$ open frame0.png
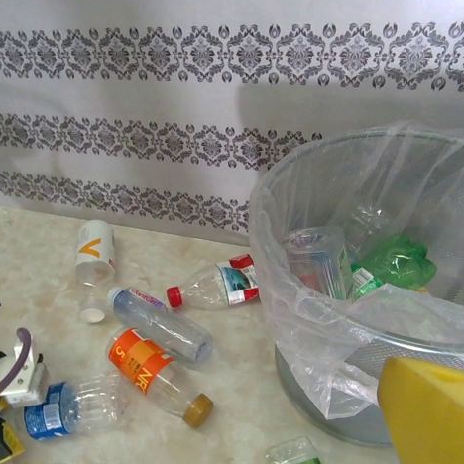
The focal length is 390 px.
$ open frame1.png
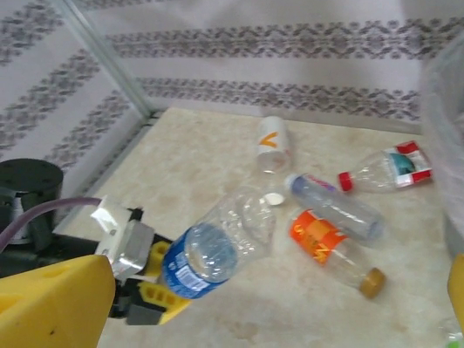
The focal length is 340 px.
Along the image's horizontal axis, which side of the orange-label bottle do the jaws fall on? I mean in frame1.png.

left

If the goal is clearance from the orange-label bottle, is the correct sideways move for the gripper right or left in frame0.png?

right

